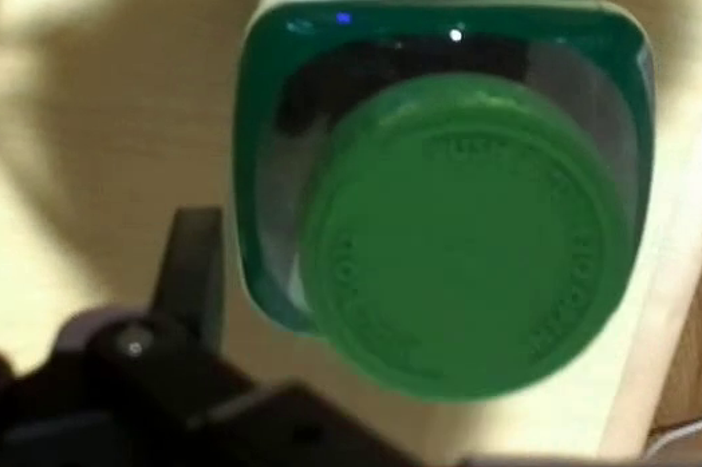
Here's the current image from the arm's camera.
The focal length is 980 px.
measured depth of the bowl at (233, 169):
Bowl not visible
